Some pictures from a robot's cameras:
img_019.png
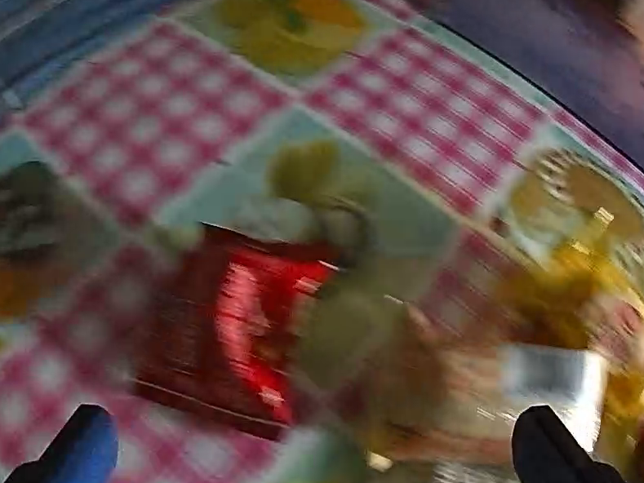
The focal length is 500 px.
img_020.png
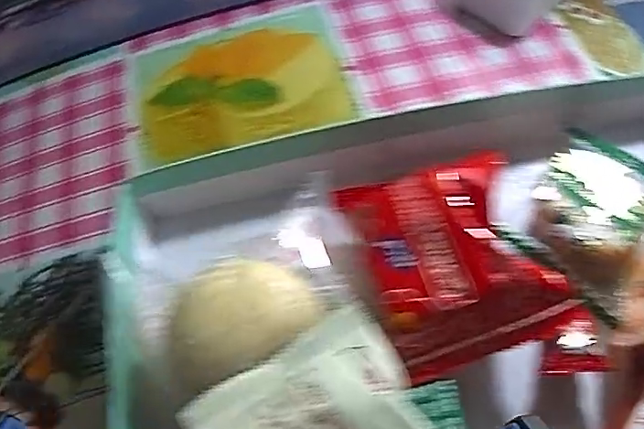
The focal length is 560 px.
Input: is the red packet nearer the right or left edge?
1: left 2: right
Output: 2
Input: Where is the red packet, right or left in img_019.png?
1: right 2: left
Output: 2
